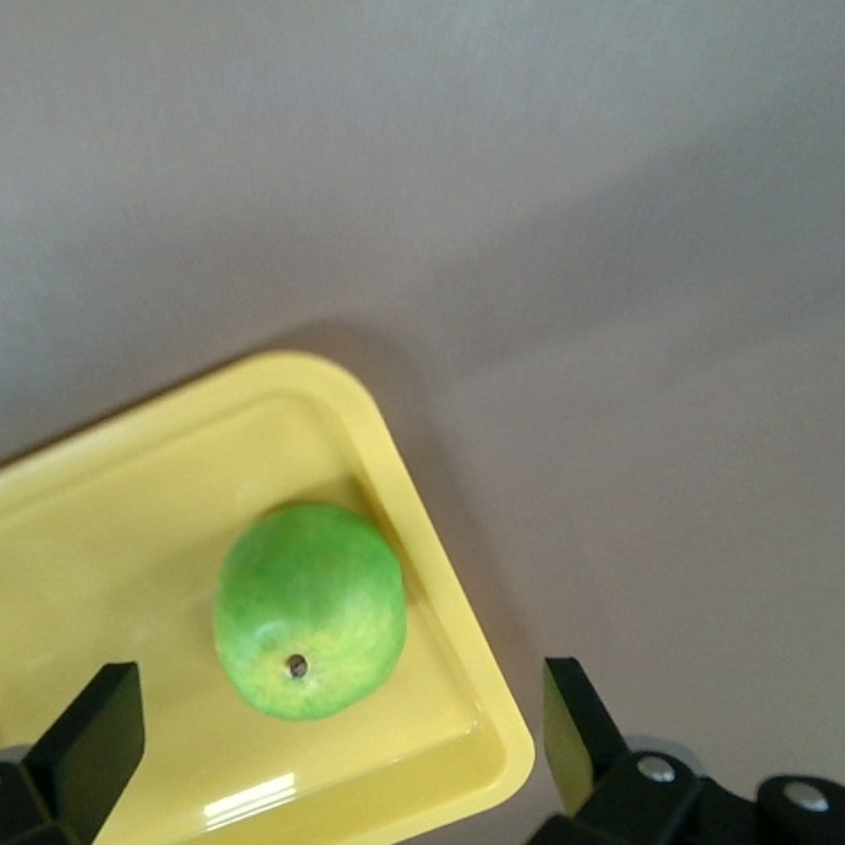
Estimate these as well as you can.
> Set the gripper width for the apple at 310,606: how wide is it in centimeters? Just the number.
7.4
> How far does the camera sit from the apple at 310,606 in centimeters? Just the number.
24.9
